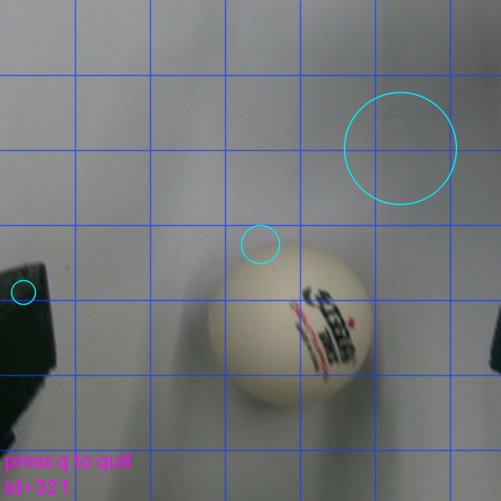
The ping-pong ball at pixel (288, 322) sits 9.2 cm from the camera.
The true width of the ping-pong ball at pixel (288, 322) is 3.5 cm.
